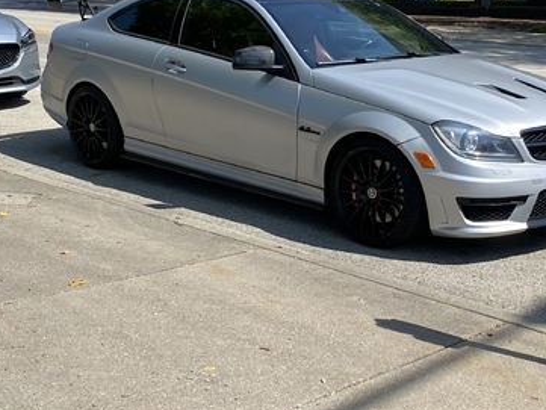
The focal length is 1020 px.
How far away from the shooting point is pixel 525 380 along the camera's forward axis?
14.7ft

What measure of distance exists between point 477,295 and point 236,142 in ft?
7.66

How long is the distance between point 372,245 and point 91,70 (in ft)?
10.4

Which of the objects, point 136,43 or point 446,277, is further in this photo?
point 136,43

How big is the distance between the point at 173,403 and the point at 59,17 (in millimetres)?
28757

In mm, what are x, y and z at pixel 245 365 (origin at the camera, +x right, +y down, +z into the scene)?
(-124, 732, 4649)

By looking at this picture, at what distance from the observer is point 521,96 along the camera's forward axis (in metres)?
6.57

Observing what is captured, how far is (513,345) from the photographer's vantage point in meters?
4.92

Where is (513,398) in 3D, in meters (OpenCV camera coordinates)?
(1.03, 0.83, 4.30)

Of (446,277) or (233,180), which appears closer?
(446,277)

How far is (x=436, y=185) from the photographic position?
606cm

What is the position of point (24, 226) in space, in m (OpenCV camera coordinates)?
(-1.68, 0.14, 6.99)

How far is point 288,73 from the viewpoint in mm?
6987

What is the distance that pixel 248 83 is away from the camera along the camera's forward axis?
7177 millimetres

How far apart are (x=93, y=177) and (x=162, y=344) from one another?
397 cm

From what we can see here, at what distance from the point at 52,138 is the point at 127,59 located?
2.51 m

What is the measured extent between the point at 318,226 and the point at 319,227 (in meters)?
0.04

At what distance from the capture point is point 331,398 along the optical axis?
4.31 m

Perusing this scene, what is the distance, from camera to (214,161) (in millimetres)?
7522

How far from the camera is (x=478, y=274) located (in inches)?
239

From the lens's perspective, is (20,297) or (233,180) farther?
(233,180)

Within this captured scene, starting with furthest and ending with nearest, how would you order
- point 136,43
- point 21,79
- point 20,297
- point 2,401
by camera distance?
1. point 21,79
2. point 136,43
3. point 20,297
4. point 2,401

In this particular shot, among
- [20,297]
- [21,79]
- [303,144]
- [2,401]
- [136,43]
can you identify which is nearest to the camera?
[2,401]
